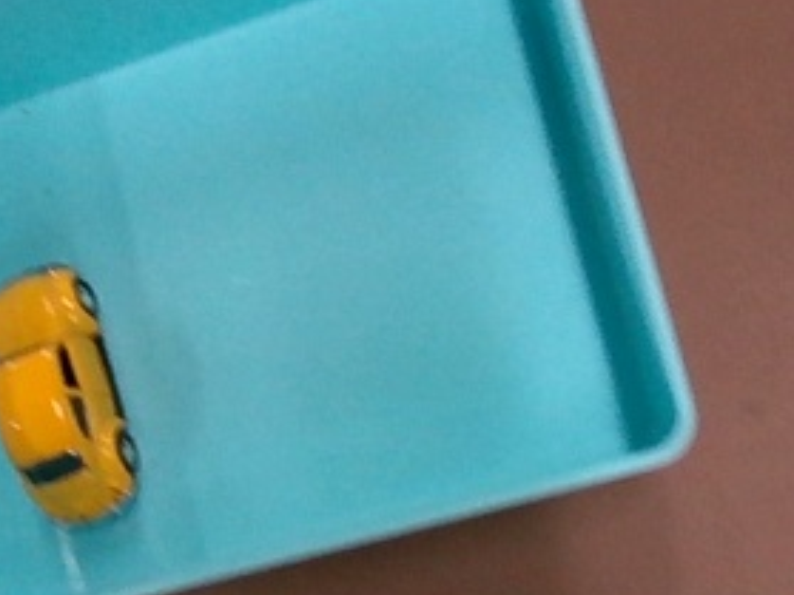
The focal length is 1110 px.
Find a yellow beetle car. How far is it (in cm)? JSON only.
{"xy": [55, 399], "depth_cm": 43.2}
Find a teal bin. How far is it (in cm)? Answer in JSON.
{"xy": [271, 83], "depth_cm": 45.9}
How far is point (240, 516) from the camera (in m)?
0.455
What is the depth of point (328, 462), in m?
0.449
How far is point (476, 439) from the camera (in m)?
0.438
